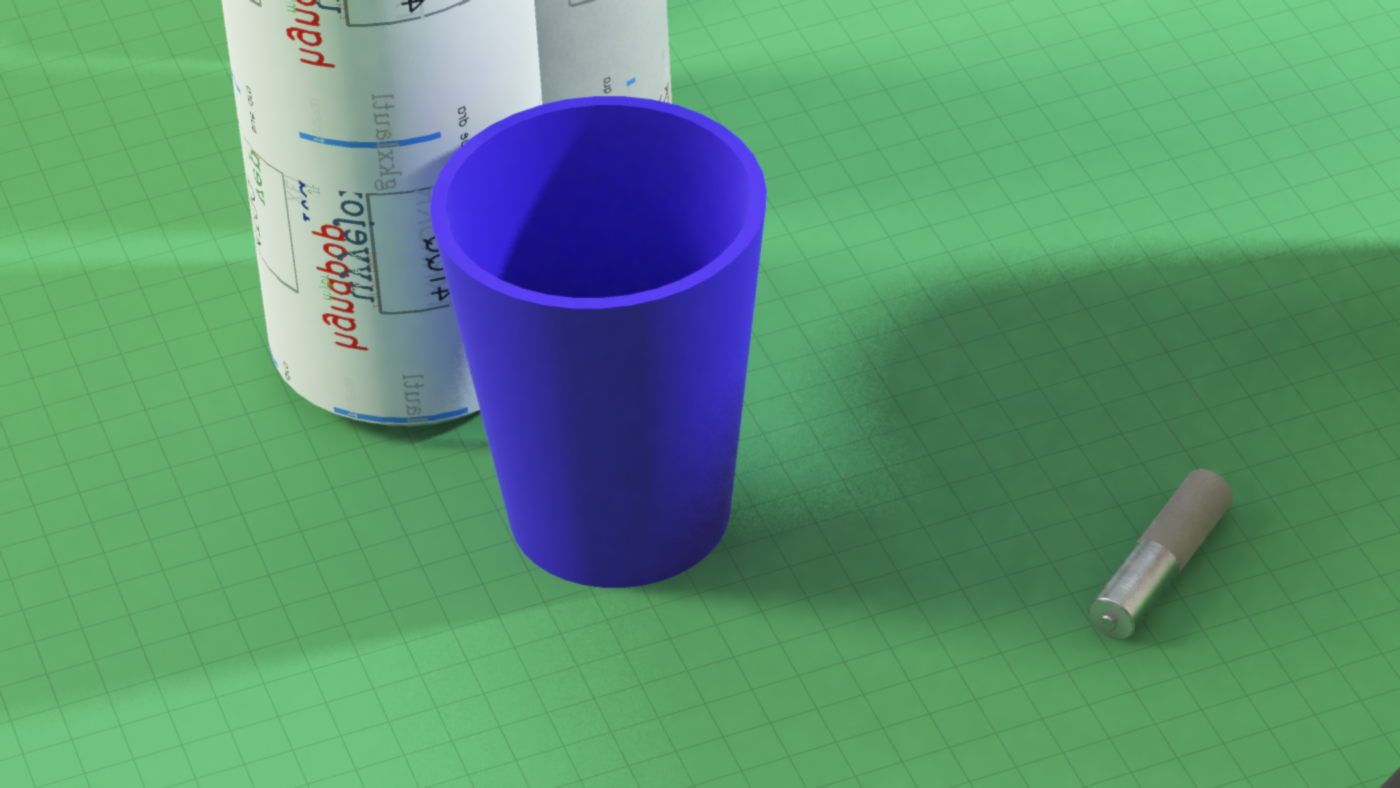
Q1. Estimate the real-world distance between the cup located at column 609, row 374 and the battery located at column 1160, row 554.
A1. 12.1 centimetres

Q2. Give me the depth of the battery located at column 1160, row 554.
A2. 87.2 centimetres

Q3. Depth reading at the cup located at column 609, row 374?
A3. 83.6 centimetres

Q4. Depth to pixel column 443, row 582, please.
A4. 88.8 centimetres

